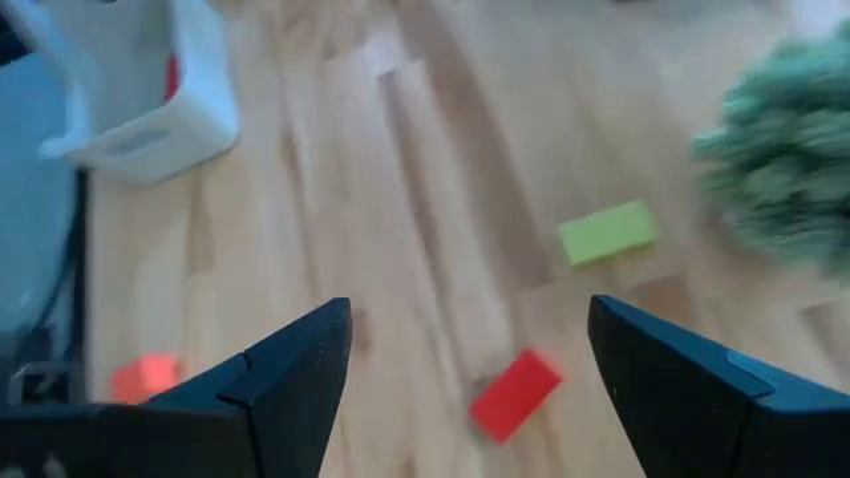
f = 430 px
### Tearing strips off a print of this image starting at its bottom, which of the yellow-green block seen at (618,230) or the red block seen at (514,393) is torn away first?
The red block

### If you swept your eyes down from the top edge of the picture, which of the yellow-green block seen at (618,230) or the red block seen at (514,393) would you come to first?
The yellow-green block

